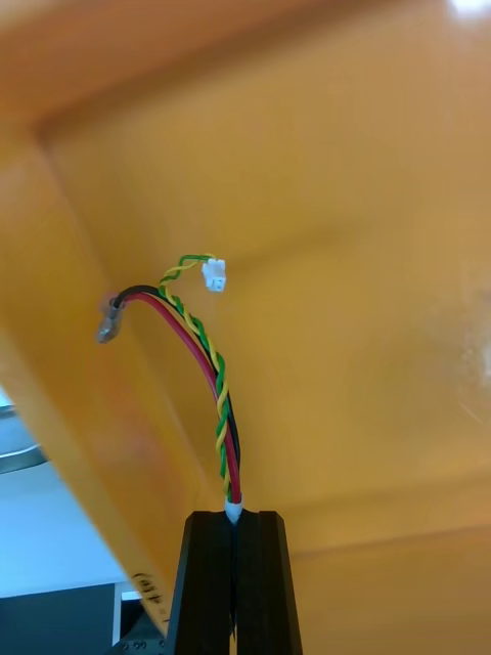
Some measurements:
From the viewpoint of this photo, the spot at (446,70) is 13.7 centimeters away.
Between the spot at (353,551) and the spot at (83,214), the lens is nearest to the spot at (83,214).
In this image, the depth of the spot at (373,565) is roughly 23.3 centimeters.
